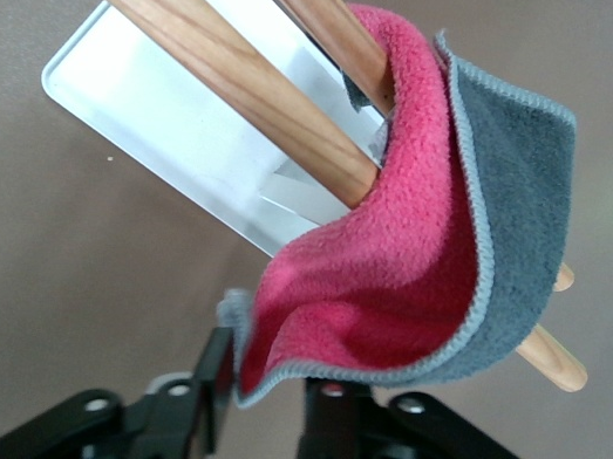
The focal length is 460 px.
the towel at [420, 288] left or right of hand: right
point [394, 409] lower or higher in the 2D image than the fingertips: lower
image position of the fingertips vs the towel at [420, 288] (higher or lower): lower
